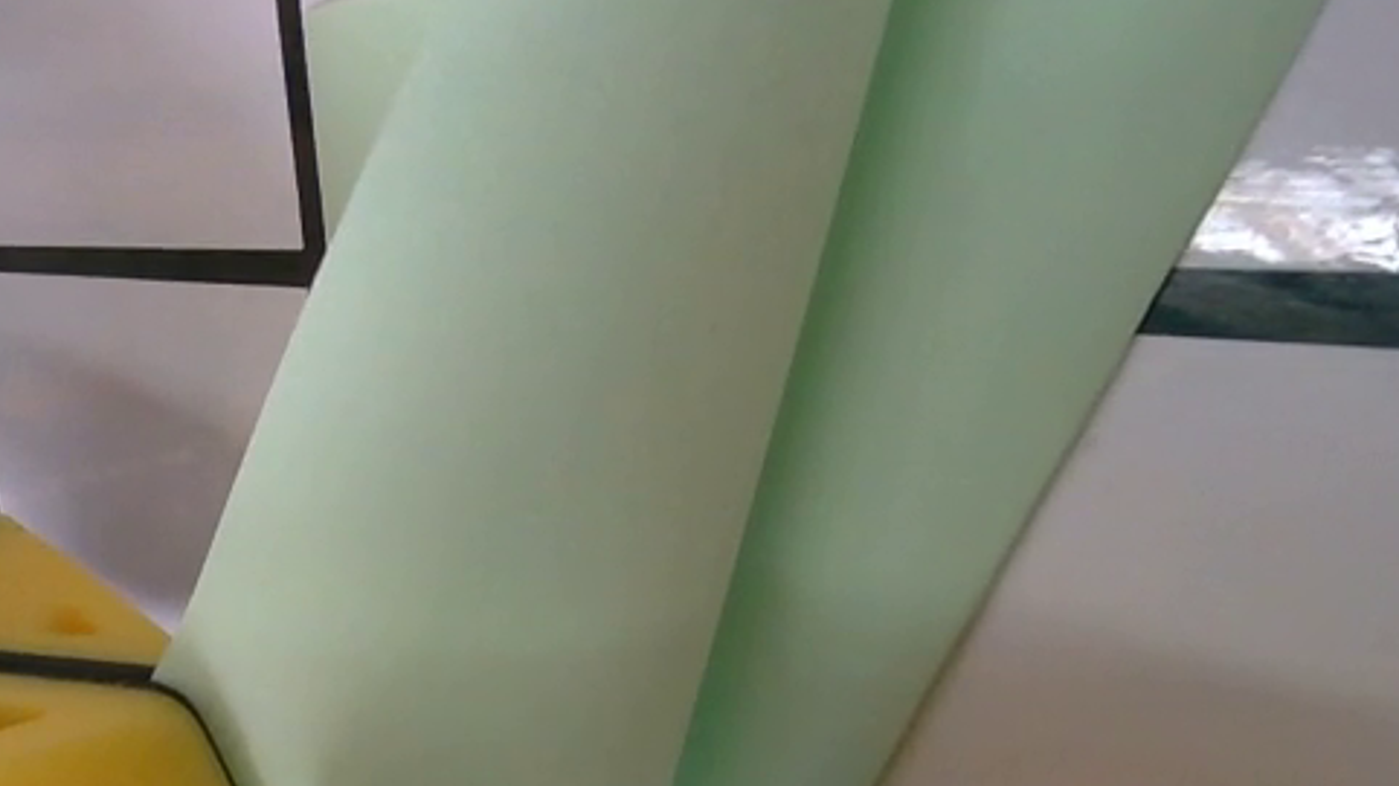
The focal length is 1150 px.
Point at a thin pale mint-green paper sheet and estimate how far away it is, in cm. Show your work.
Location: (445, 642)
Opposite edges: (282, 367), (751, 501)
Apparent span = √((751 − 282)² + (501 − 367)²) = 488 px
Real span ≈ 3.8 cm
Distance = focal length × real span ÷ apparent span = 1150 × 3.8 ÷ 488 = 9.0 cm
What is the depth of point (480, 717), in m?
0.09
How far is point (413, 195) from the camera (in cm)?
8.2
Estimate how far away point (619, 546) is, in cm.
8.4
